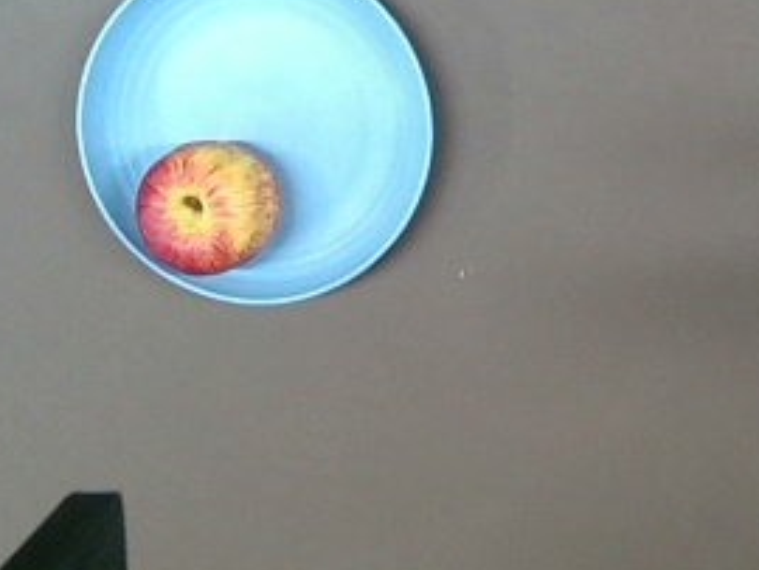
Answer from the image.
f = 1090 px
Is it a mistake to try to cover the blue plate at 262,49 with a cloth cut exactly to the outline of the small red-and-yellow apple at 206,209? Answer: yes
To push the small red-and-yellow apple at 206,209 out of the shot without it ever being centred, should the camera turn left or right? Answer: right
Is the arm less likely to bump nearby things while moving the small red-and-yellow apple at 206,209 than while moving the blue plate at 262,49? Answer: yes
